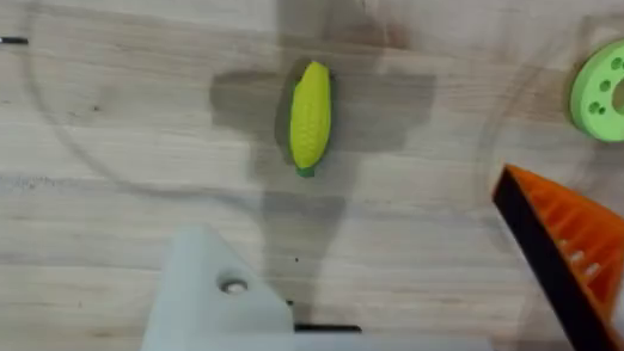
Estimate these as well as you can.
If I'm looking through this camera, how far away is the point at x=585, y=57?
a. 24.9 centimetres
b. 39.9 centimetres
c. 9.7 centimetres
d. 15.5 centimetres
b
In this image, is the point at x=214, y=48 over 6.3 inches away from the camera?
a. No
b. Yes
b
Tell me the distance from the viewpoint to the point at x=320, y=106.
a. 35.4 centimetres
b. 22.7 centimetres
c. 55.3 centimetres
a
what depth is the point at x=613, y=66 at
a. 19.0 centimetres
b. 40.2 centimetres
b
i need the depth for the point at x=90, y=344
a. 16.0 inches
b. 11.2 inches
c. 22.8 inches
a
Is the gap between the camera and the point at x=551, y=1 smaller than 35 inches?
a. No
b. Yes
b
